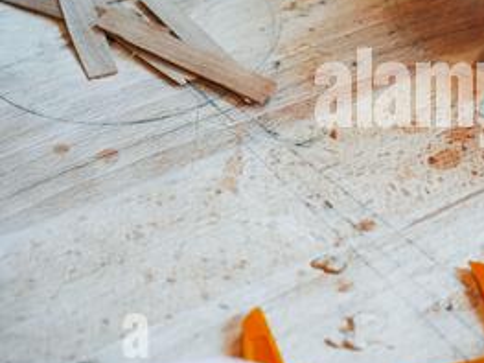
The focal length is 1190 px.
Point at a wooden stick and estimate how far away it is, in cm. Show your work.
Location: (190, 58)
Endpoints: (100, 19), (271, 94)
Size in pixels = sqrt((271 - 100)**2 + (94 - 19)**2) = 187 px
True size ~ 6.8 cm
Distance = focal length * true size / size in pixels = 1190 * 6.8 / 187 = 43.3 cm
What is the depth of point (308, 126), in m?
0.415
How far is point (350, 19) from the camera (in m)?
0.462
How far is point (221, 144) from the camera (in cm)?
40.7
